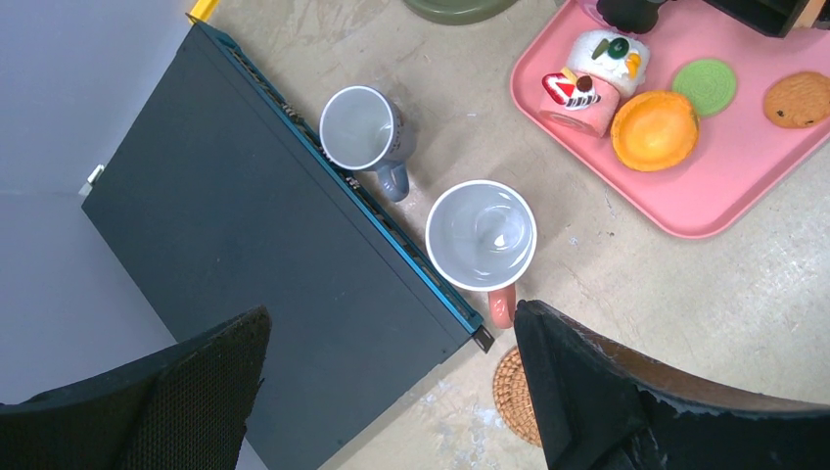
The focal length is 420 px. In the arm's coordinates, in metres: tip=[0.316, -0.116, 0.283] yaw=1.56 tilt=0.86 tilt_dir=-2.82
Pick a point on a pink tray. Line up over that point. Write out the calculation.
Pink tray: pixel (693, 196)
Spot straight below the gripper: (496, 265)
Offset right in the image ≈ 0.147 m
Offset up in the image ≈ 0.055 m
Image right, in the arm's axes = (cos(yaw), sin(yaw)) = (cos(1.56), sin(1.56)) = (0.011, 1.000)
Image up, in the arm's axes = (-sin(yaw), cos(yaw)) = (-1.000, 0.011)
Move = offset right · image right + offset up · image up = 0.147 · (0.011, 1.000) + 0.055 · (-1.000, 0.011) = (-0.053, 0.148) m
New position = tip + move = (0.316, -0.116) + (-0.053, 0.148) = (0.263, 0.032) m
Length of the move = √((-0.053)² + 0.148²) = 0.157 m
Lined up before the move (within 0.02 m)? 0.157 ≥ 0.02, so no
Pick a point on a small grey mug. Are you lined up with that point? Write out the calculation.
Small grey mug: pixel (367, 137)
Spot straight below the gripper: (496, 265)
Offset right in the image ≈ -0.110 m
Offset up in the image ≈ 0.105 m
Image right, in the arm's axes = (cos(yaw), sin(yaw)) = (cos(1.56), sin(1.56)) = (0.011, 1.000)
Image up, in the arm's axes = (-sin(yaw), cos(yaw)) = (-1.000, 0.011)
Move = offset right · image right + offset up · image up = -0.110 · (0.011, 1.000) + 0.105 · (-1.000, 0.011) = (-0.106, -0.109) m
New position = tip + move = (0.316, -0.116) + (-0.106, -0.109) = (0.210, -0.225) m
Length of the move = √((-0.106)² + (-0.109)²) = 0.152 m
Lined up (within 0.02 m)? 0.152 ≥ 0.02, so no
